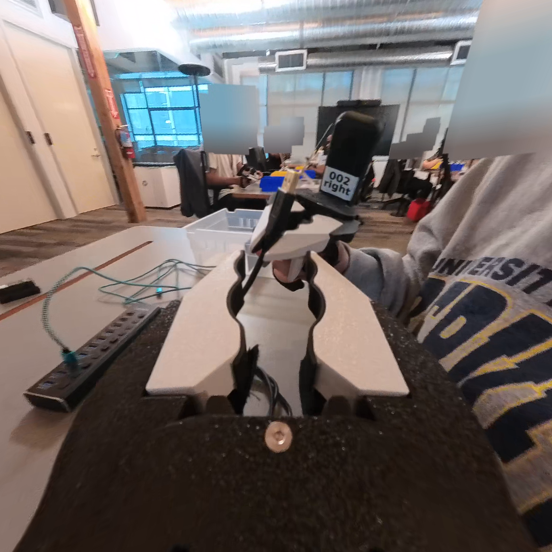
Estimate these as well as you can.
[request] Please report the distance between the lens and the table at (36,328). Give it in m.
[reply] 0.365 m
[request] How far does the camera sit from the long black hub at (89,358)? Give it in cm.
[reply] 28.3 cm
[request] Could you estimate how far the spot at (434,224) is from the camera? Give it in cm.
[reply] 32.6 cm
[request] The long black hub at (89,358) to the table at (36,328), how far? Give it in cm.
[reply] 17.2 cm
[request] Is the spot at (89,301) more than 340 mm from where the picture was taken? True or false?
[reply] true
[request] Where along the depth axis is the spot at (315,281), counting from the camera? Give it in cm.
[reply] 10.5 cm
